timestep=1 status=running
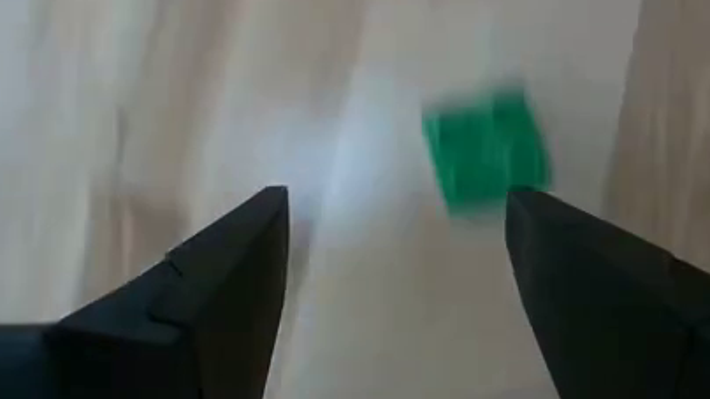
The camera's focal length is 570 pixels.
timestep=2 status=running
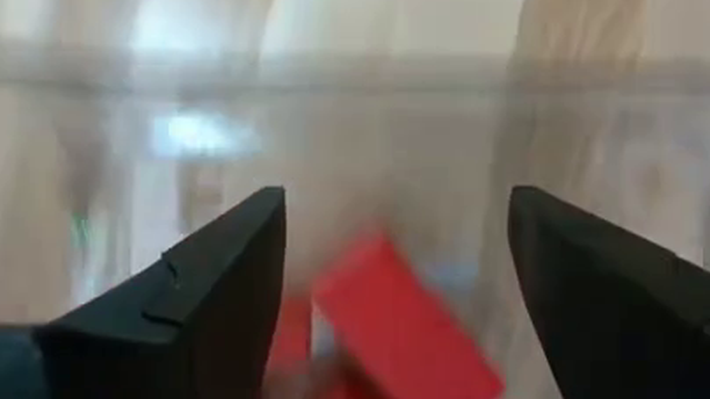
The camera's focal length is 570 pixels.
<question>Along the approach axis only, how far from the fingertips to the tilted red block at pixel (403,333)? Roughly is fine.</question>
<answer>About 4 cm, forward only.</answer>
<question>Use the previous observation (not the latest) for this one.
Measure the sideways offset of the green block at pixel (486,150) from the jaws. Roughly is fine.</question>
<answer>3 cm to the right, roughly.</answer>
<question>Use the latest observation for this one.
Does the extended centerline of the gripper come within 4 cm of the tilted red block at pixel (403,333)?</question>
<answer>nope</answer>
